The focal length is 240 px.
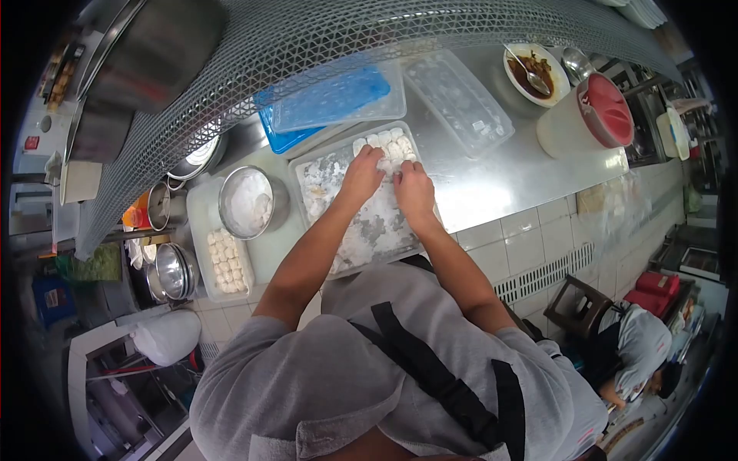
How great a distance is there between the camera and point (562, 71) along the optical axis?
1.380 feet

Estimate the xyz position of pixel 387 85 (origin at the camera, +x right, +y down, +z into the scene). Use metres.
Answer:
(0.028, -0.303, 0.439)

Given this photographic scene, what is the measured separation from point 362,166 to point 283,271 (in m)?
0.241

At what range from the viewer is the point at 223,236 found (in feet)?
1.807

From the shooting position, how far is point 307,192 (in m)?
0.535

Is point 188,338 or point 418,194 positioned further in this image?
point 188,338

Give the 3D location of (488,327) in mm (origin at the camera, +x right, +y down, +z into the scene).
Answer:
(169, 147, 299)

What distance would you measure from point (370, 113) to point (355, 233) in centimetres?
27.3

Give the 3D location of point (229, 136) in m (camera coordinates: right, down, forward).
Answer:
(-0.411, -0.261, 0.550)

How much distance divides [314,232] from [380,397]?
0.304 meters

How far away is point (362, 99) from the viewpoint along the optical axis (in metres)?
0.452

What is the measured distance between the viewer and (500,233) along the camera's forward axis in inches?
52.05

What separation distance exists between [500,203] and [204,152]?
0.830 metres

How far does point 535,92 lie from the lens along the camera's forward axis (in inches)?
18.76

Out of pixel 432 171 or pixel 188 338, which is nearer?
pixel 432 171

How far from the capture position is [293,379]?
16.5 centimetres

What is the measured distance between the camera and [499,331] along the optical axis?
0.911ft

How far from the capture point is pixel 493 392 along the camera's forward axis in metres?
0.156

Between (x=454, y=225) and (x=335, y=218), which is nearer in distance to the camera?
(x=335, y=218)

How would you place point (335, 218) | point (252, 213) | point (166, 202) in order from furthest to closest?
point (166, 202) > point (252, 213) > point (335, 218)

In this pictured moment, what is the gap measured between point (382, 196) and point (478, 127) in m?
0.304

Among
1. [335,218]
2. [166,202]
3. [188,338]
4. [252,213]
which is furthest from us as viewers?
[188,338]

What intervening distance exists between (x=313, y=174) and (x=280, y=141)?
0.118m
